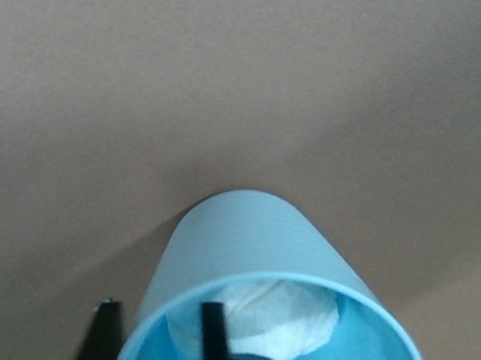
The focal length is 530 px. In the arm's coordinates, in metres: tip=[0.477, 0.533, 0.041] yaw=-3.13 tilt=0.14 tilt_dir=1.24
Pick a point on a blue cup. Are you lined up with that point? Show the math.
Blue cup: pixel (240, 244)
Going straight down, the gripper lands at: (161, 328)
Gap right in the picture ≈ 0.023 m
Gap up in the picture ≈ 0.037 m
Picture right, in the arm's axes = (cos(yaw), sin(yaw)) = (cos(-3.13), sin(-3.13)) = (-1.000, -0.012)
Picture up, in the arm's axes = (-sin(yaw), cos(yaw)) = (0.012, -1.000)
Move = gap right × picture right + gap up × picture up = 0.023 × (-1.000, -0.012) + 0.037 × (0.012, -1.000) = (-0.023, -0.037) m
Goal = tip + move = (0.477, 0.533) + (-0.023, -0.037) = (0.454, 0.496) m
Distance to move = √((-0.023)² + (-0.037)²) = 0.044 m
Lined up (within 0.02 m)? 0.044 ≥ 0.02, so no
